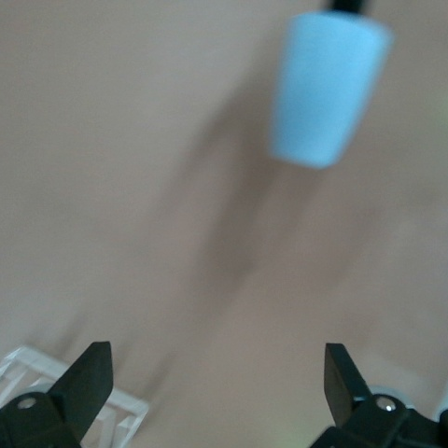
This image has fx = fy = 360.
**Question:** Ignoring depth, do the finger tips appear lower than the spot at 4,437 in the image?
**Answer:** no

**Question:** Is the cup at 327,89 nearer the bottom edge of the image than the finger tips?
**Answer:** no

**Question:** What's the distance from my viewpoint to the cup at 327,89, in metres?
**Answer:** 0.277

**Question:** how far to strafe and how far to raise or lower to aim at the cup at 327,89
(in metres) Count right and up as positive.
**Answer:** 0.076, 0.158

